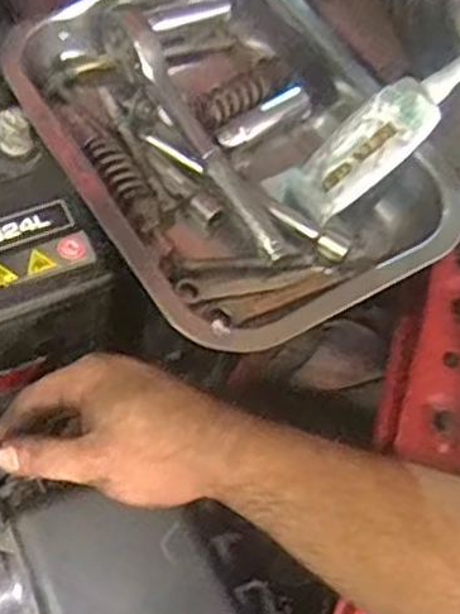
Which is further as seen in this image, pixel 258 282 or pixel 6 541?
pixel 258 282

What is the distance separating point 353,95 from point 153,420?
249mm

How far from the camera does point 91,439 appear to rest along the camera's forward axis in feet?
1.26

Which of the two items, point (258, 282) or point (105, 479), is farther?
point (258, 282)

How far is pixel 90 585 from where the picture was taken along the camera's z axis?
38.3 cm

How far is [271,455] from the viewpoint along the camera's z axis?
0.39m

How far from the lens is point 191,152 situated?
0.50 m

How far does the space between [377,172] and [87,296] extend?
0.18 meters

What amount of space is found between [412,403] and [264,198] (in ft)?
0.48

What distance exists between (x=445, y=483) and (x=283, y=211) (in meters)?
0.18

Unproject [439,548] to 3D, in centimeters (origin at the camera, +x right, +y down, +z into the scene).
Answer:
(9.3, 10.9, 36.7)

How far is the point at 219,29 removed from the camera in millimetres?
557

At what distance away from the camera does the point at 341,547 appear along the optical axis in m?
0.37

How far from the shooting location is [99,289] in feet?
1.55

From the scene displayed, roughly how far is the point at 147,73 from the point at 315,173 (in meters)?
0.12

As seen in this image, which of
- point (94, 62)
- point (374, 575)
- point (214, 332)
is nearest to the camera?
point (374, 575)

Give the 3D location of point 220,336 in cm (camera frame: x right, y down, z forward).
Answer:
(-0.5, 1.5, 40.9)

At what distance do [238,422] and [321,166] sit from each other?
6.76 inches

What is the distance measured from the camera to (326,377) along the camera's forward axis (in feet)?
2.17

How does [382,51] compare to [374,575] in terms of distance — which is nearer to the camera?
[374,575]

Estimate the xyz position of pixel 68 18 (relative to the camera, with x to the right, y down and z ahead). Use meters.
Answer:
(-0.102, -0.180, 0.523)

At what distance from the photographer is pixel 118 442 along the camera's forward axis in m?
0.38

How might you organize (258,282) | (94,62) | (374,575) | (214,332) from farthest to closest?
(94,62) → (258,282) → (214,332) → (374,575)
